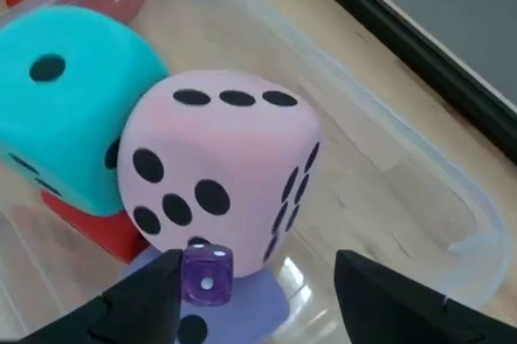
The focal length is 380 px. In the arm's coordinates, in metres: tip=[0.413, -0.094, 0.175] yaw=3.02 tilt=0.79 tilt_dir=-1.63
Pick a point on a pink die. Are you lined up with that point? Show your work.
Pink die: at (219, 144)
Spot straight below the gripper: (256, 314)
Offset right in the picture ≈ -0.014 m
Offset up in the picture ≈ 0.055 m
Picture right, in the arm's axes = (cos(yaw), sin(yaw)) = (cos(3.02), sin(3.02)) = (-0.993, 0.121)
Picture up, in the arm's axes = (-sin(yaw), cos(yaw)) = (-0.121, -0.993)
Move = offset right × picture right + offset up × picture up = -0.014 × (-0.993, 0.121) + 0.055 × (-0.121, -0.993) = (0.007, -0.056) m
Goal = tip + move = (0.413, -0.094) + (0.007, -0.056) = (0.420, -0.150) m
Length of the move = √(0.007² + (-0.056)²) = 0.056 m
Lined up (within 0.02 m)? 0.056 ≥ 0.02, so no
